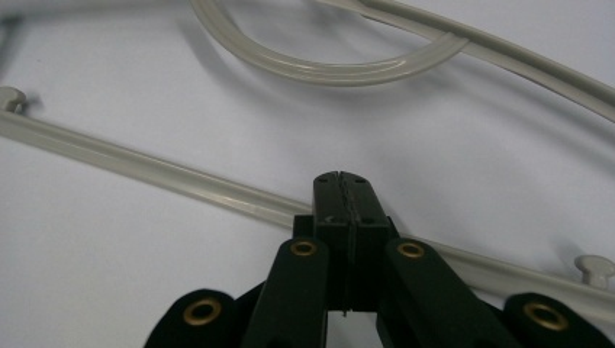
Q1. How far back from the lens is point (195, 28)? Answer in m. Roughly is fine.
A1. 0.16 m

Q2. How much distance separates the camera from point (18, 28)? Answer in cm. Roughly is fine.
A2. 17 cm

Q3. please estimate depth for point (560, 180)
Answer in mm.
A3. 126 mm

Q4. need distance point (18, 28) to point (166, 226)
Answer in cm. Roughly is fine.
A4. 14 cm

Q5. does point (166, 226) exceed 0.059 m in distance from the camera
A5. Yes

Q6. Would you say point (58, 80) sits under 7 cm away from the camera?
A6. No

